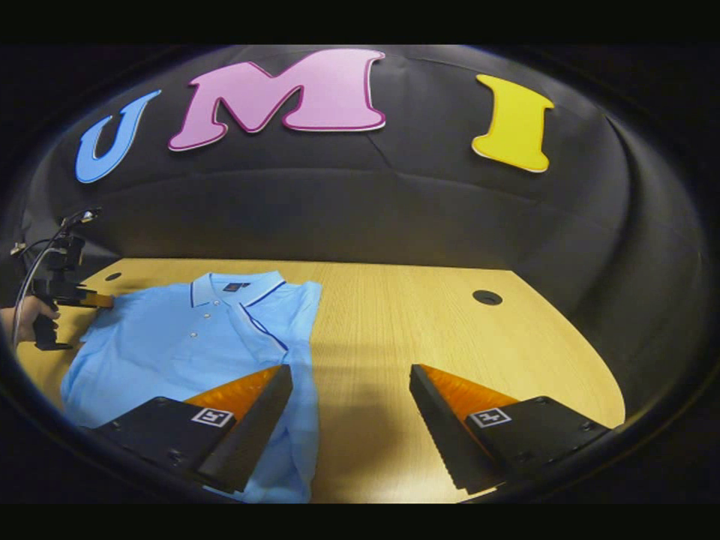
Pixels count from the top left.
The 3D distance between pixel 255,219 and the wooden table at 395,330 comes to 14.4 inches.
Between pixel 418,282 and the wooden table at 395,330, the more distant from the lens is pixel 418,282.
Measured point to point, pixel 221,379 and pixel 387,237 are 16.0 inches apart.
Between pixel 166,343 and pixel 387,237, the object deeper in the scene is pixel 387,237.
